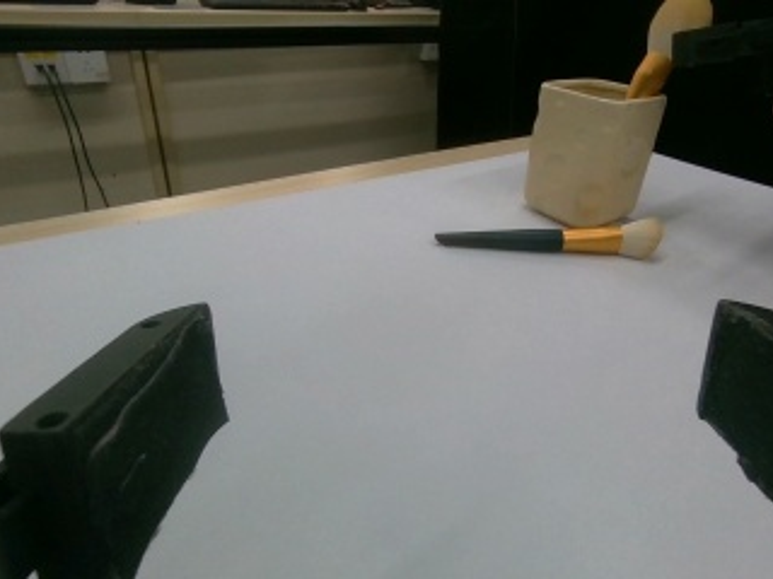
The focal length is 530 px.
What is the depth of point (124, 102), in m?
1.309
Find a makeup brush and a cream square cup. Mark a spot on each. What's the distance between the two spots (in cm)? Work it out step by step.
Makeup brush: at (629, 240), depth ≈ 40.0 cm
Cream square cup: at (595, 129), depth ≈ 40.2 cm
Offset across the image ≈ 8.9 cm
Depth offset = 40.2 − 40.0 = 0.2 cm
Straight-line distance = √(offset across the image² + depth offset²) = √(8.9² + 0.2²) = 8.9 cm
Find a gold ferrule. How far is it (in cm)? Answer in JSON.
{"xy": [595, 240], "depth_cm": 40.3}
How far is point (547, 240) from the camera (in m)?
0.403
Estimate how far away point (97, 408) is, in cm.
6.3
